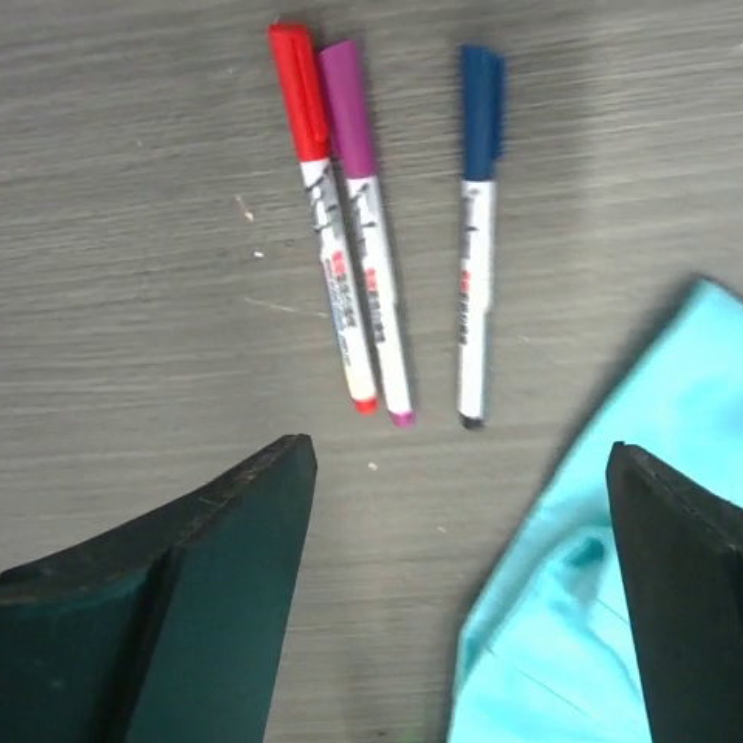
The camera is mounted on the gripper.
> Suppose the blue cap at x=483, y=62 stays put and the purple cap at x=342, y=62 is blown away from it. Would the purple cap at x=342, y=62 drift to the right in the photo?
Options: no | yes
no
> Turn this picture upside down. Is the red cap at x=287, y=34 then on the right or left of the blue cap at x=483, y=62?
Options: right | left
right
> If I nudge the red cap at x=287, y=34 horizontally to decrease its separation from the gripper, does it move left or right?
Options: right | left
right
